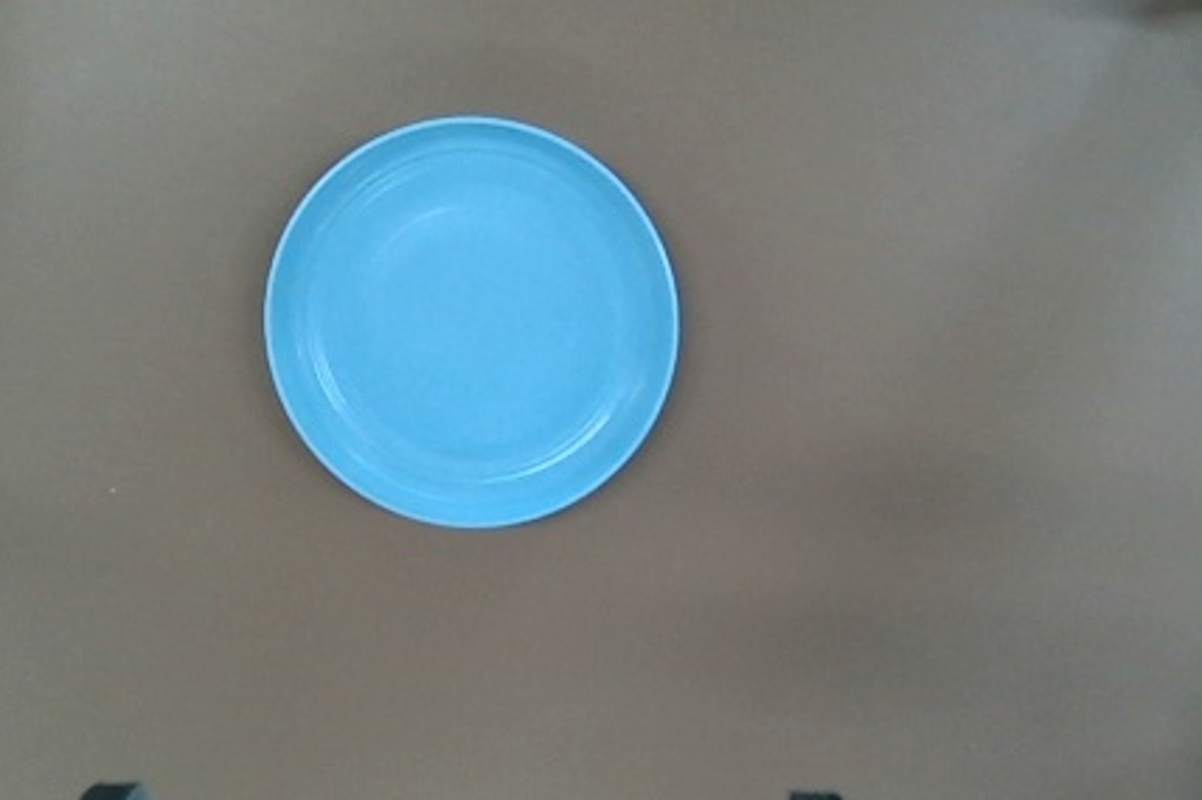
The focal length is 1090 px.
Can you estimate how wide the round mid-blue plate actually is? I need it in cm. 20.0 cm
